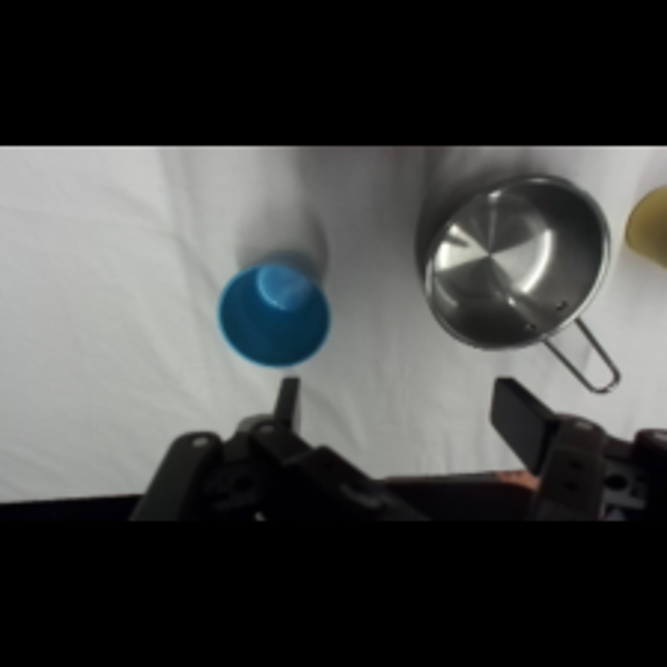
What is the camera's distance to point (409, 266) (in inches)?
12.61

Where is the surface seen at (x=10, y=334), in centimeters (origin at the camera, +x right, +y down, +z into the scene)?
(-31.6, -0.3, 35.1)

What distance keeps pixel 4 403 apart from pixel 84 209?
24.6 cm

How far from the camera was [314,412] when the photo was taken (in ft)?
1.279

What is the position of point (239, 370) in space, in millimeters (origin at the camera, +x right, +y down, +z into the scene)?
(-97, 34, 368)

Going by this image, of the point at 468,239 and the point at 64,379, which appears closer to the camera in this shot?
the point at 468,239

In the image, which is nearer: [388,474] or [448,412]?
[448,412]

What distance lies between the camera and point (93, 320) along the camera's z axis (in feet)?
1.128

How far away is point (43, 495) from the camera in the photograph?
1.470ft

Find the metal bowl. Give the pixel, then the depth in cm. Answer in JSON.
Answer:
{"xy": [516, 260], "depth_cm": 31.5}

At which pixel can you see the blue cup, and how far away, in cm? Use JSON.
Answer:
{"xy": [275, 314], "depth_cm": 33.4}

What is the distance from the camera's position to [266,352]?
294mm

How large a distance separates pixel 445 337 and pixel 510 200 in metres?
0.131

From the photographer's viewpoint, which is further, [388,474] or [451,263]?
[388,474]

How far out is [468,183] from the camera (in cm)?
29.1

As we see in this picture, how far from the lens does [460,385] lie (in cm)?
37.4

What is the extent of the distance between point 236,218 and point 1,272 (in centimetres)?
22.2

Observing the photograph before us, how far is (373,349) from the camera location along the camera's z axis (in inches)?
14.02

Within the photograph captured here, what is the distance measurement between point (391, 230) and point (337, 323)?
0.319 feet
